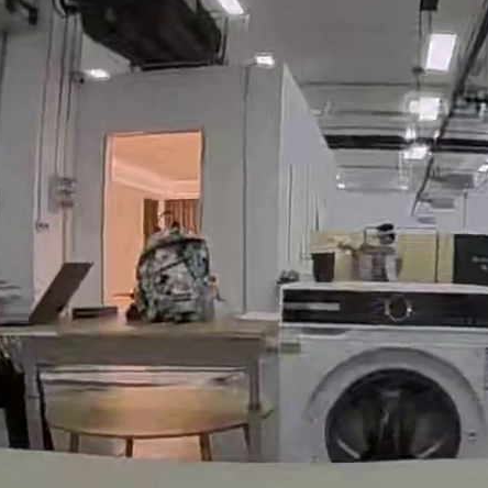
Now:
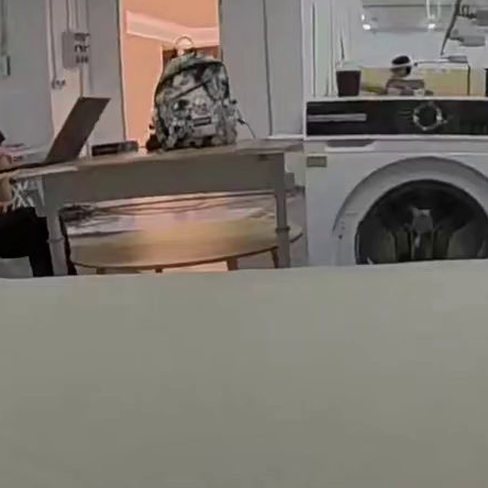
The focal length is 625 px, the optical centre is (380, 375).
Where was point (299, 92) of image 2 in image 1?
[274, 257]
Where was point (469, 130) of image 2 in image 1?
[438, 321]
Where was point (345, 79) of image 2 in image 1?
[320, 260]
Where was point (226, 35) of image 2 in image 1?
[207, 192]
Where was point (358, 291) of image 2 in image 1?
[339, 486]
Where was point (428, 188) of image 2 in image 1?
[397, 375]
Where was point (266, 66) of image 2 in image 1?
[243, 227]
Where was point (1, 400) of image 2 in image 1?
out of view
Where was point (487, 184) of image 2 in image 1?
[454, 373]
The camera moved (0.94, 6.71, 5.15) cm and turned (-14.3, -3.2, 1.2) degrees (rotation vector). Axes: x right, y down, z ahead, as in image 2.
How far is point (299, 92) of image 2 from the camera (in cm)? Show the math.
Same point in image 1: (274, 257)
Lens distortion: too large to triangulate
Depth ≈ 594.5 cm
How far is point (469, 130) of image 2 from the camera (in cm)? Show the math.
Same point in image 1: (438, 321)
Lens distortion: too large to triangulate
Depth ≈ 139.6 cm
